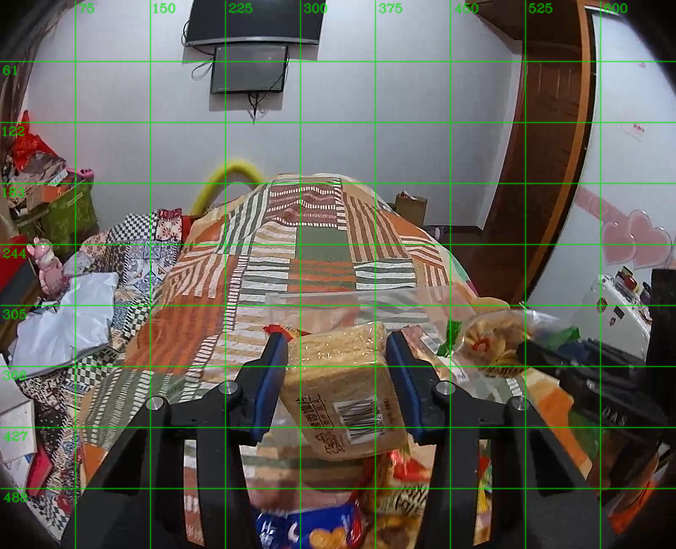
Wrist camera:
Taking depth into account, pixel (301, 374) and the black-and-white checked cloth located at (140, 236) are 94.7 cm apart.
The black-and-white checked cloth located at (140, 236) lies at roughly 72.6 cm from the camera.
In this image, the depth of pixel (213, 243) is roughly 51.0 cm.
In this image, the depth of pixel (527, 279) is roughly 119.2 cm.
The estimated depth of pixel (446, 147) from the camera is 168.0 cm.
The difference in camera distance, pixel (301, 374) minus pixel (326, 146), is -133.5 cm.
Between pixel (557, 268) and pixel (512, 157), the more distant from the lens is pixel (512, 157).
